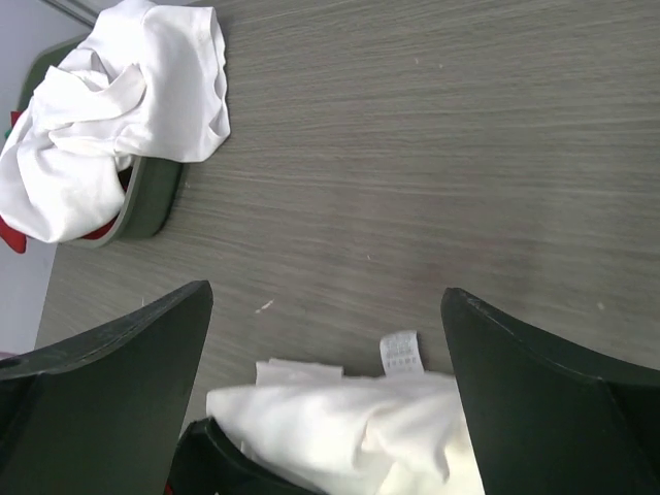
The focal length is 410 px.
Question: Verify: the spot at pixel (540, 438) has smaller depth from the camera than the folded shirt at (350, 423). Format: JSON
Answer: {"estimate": true}

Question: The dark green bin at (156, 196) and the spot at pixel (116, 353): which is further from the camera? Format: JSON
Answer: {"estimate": "dark green bin at (156, 196)"}

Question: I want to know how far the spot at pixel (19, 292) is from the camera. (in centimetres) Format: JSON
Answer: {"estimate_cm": 62}

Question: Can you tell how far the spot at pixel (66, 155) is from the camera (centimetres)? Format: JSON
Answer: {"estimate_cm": 41}

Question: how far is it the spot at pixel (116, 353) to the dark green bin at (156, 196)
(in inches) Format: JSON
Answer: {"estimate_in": 15}

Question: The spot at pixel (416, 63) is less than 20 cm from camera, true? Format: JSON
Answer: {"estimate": false}

